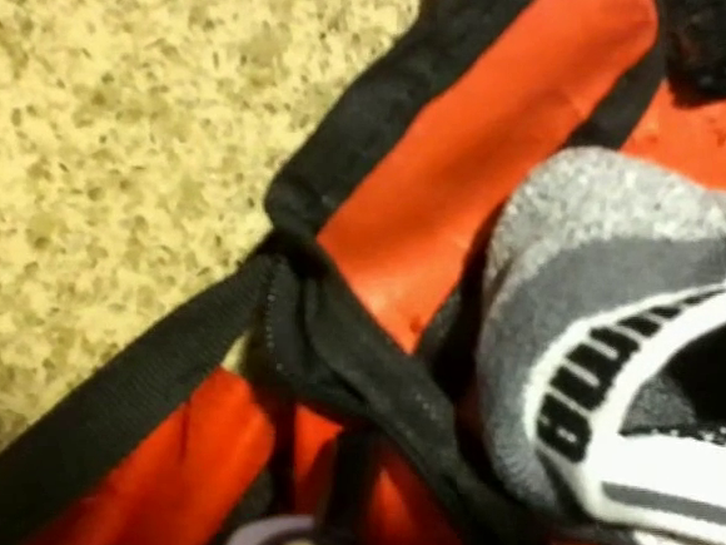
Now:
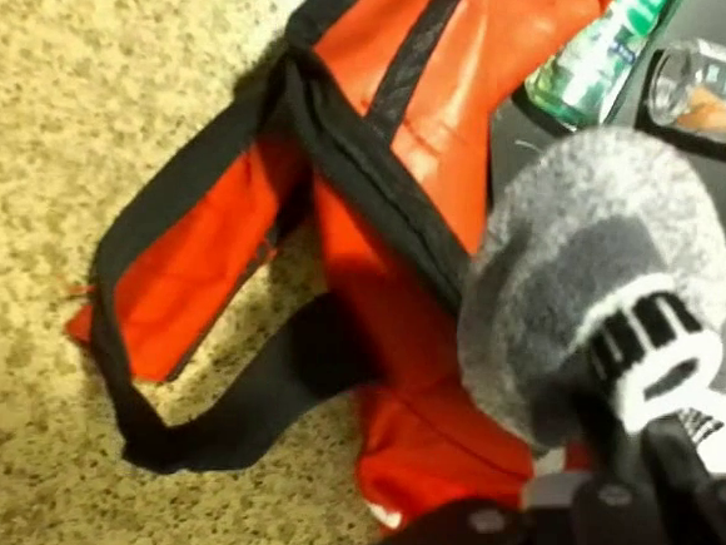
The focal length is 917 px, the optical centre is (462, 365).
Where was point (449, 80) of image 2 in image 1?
hidden
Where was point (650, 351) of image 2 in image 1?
moved
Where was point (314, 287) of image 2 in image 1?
out of view
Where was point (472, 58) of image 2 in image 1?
hidden
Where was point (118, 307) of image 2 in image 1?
out of view
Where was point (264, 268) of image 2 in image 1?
out of view
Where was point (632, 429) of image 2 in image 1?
moved
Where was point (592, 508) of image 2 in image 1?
on the gripper
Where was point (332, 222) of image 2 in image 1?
out of view
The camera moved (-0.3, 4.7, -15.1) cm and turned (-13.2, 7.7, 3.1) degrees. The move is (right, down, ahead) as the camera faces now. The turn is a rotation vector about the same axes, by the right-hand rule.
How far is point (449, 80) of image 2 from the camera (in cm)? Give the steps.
Same point in image 1: hidden, so can't triangulate
Estimated depth ≈ 32.0 cm
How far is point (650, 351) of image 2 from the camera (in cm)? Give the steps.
Same point in image 1: it moved, so can't triangulate
Estimated depth ≈ 14.5 cm
